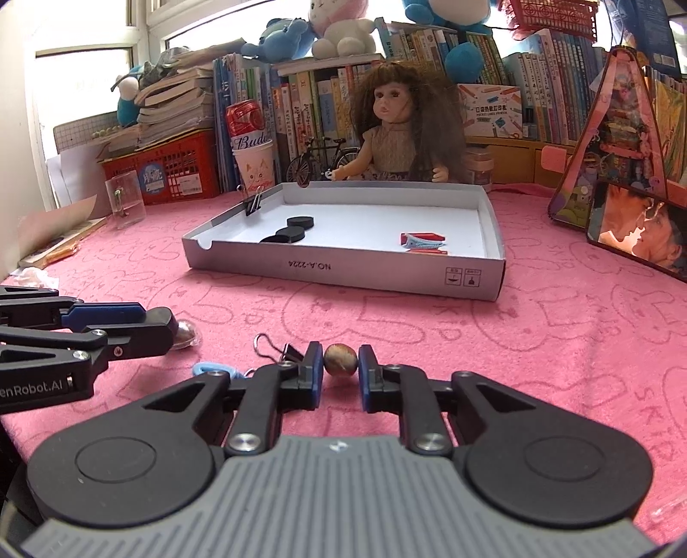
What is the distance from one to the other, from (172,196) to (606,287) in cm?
80.1

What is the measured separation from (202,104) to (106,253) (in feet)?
1.159

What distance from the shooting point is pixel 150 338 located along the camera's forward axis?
0.153m

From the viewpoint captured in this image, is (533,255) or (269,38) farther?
(269,38)

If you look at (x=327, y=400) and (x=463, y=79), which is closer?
(x=327, y=400)

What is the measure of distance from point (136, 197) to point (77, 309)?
50.0 centimetres

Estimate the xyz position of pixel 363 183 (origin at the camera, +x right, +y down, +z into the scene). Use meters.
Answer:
(0.035, -0.129, 0.447)

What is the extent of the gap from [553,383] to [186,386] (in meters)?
0.183

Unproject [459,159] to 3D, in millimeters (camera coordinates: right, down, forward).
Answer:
(182, -172, 442)

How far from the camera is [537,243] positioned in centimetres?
30.7

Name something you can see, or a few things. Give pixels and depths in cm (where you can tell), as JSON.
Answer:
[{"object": "blue clip", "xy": [211, 366]}, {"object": "small brown marble", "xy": [341, 360], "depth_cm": 14.3}]

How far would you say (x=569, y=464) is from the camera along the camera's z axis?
4.0 cm

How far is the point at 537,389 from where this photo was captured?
0.147 metres

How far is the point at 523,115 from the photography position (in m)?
0.453

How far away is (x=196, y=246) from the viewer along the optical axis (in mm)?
297

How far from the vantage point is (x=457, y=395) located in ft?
0.268

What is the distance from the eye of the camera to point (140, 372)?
0.185 metres

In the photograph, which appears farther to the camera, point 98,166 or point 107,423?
point 98,166
